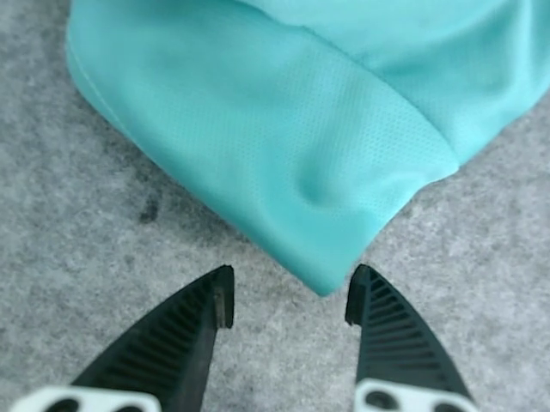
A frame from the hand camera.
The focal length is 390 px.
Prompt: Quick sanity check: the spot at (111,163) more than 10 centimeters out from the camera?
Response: Yes

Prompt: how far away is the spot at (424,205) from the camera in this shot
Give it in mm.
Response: It's roughly 134 millimeters from the lens.

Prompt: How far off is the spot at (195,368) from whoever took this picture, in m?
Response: 0.09 meters.

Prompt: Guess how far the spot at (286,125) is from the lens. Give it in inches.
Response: About 5 inches from the camera.

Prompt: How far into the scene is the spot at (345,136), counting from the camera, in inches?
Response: Roughly 5 inches.

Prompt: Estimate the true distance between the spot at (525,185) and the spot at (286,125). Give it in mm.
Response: Straight line: 83 millimeters.

